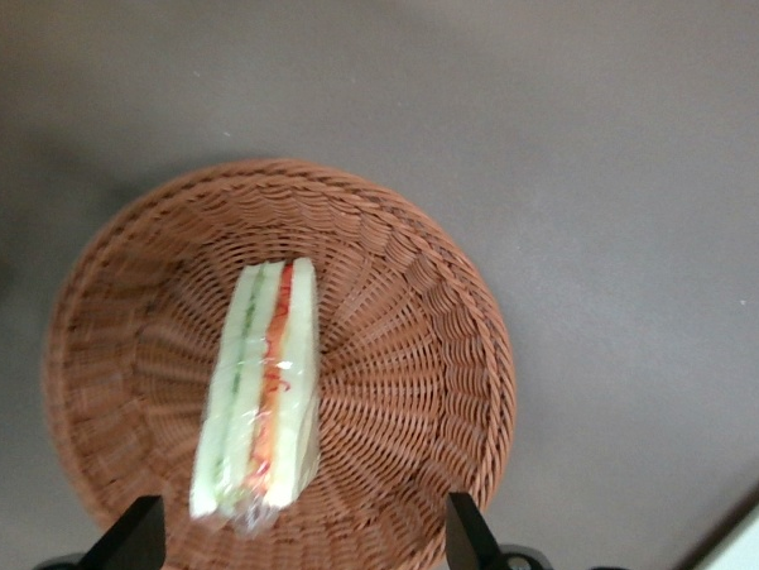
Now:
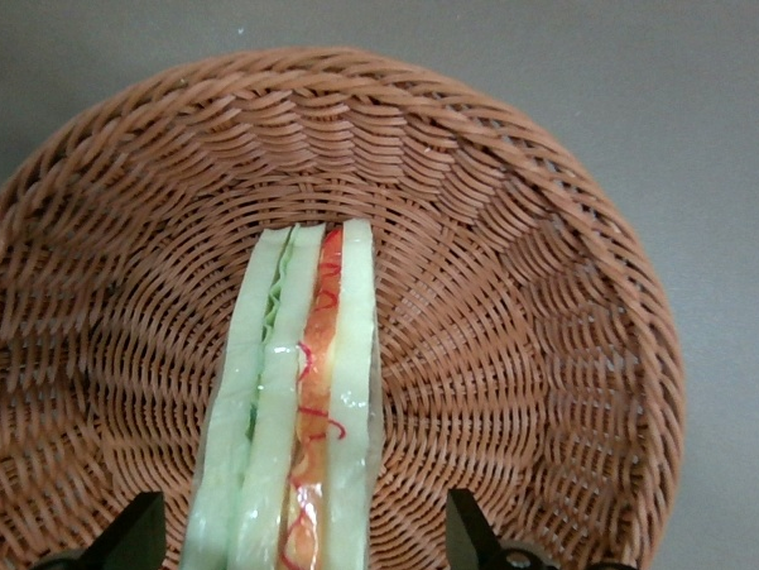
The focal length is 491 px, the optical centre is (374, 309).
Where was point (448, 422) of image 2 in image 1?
[374, 389]
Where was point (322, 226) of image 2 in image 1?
[283, 262]
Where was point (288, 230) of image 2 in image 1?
[261, 266]
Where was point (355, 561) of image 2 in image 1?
[292, 454]
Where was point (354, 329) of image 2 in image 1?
[297, 327]
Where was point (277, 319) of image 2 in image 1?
[252, 322]
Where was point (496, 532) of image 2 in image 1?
[416, 466]
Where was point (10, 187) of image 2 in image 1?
[89, 249]
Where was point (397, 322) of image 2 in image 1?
[335, 323]
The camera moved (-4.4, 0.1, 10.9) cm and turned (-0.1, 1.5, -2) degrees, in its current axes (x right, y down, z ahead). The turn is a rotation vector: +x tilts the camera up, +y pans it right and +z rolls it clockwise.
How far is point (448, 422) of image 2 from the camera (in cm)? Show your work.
Same point in image 1: (374, 389)
Lens distortion: small
Without the rotation = (374, 389) rotated by (0.1, -1.5, 2) degrees = (358, 388)
Shift in x = 358 - 448 = -90 px
Pixels from centre = 358 - 374 = -16 px
Depth = (focal length * move right - pixels from centre * move ahead) / shift = (491 * (-4.4) - (-16) * 10.9) / (-90) = (-2160.4 - (-174.4)) / (-90) = -1986 / (-90) = 22.1 cm
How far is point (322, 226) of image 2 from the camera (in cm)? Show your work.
Same point in image 1: (283, 262)
Lens distortion: small
Without the rotation = (283, 262) rotated by (0.1, -1.5, 2) degrees = (271, 258)
Shift in x = 271 - 322 = -51 px
Pixels from centre = 271 - 374 = -103 px
Depth = (focal length * move right - pixels from centre * move ahead) / shift = (491 * (-4.4) - (-103) * 10.9) / (-51) = (-2160.4 - (-1122.7)) / (-51) = -1037.7 / (-51) = 20.3 cm
